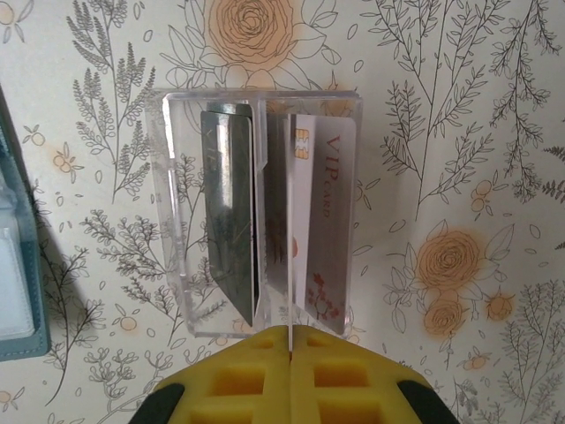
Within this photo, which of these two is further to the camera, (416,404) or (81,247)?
(81,247)

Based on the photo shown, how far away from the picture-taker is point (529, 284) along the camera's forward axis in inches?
8.82

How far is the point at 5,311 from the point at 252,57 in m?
0.166

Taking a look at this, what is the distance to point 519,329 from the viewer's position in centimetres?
23.6

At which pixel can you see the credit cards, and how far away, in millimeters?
(322,221), 131 millimeters

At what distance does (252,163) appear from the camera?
0.122 metres

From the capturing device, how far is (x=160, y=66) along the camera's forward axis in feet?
0.516

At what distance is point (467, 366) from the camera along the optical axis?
0.241 m

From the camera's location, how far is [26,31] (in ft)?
0.481

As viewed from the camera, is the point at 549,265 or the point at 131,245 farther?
the point at 549,265

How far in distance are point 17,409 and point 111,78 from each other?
0.672 feet

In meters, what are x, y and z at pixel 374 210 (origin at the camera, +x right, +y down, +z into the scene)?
(0.050, -0.001, 0.193)

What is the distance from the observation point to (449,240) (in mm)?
206

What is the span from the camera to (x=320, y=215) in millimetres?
131

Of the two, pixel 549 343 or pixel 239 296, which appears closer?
pixel 239 296

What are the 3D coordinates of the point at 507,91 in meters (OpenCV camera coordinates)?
(0.118, -0.064, 0.180)

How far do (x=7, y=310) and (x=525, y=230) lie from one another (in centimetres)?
28.6

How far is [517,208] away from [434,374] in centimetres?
12.6

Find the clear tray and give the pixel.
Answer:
[177,221]
